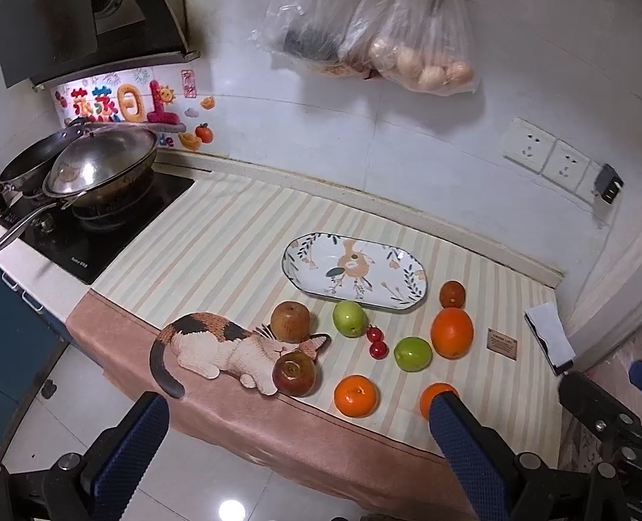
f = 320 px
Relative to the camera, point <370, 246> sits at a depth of 0.649 meters.
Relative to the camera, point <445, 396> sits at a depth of 0.103 meters.
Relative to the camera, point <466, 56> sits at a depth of 0.402 meters.
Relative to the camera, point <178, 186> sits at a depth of 0.789 meters.
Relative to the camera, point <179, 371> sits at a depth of 0.452 meters.
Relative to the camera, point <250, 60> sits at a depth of 0.590 meters.
